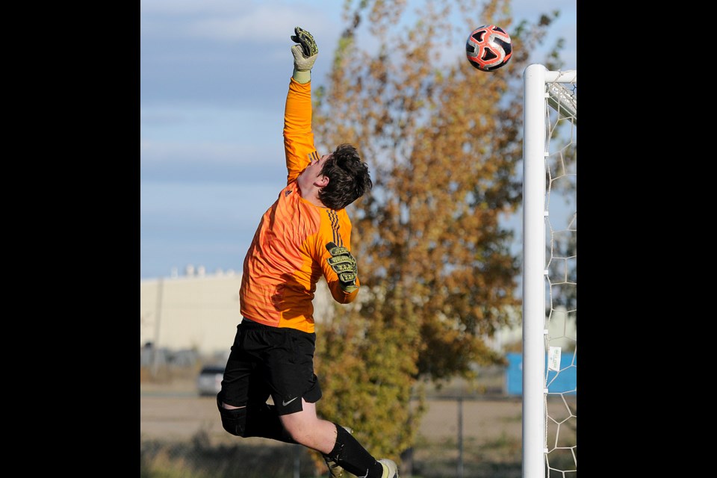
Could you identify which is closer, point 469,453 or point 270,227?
point 270,227

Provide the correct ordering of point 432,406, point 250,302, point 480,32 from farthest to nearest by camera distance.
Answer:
1. point 432,406
2. point 480,32
3. point 250,302

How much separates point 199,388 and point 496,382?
44.4 ft

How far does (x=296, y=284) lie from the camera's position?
9125 millimetres

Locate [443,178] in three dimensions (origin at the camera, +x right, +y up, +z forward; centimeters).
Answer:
(114, 81, 2225)

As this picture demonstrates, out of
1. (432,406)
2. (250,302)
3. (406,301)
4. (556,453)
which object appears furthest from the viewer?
(432,406)

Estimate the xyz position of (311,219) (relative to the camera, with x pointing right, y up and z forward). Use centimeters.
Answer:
(-26, 11, 909)

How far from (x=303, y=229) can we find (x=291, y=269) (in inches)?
9.3

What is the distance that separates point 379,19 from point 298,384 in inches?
559

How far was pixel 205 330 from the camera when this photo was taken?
5619cm

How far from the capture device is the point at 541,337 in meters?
10.2

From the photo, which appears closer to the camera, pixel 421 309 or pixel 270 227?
pixel 270 227

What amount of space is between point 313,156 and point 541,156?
5.01 feet

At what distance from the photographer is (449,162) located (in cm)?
2233

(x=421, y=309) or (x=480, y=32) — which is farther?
(x=421, y=309)

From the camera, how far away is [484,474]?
26203mm

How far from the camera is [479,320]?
23328 millimetres

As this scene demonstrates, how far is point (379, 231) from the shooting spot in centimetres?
2264

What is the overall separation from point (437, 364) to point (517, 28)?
495 cm

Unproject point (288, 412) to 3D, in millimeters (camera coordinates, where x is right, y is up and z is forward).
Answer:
(-377, -938, 8914)

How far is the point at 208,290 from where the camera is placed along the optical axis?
6212 cm

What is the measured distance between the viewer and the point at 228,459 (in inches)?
1010

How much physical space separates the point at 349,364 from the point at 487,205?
3.25 m
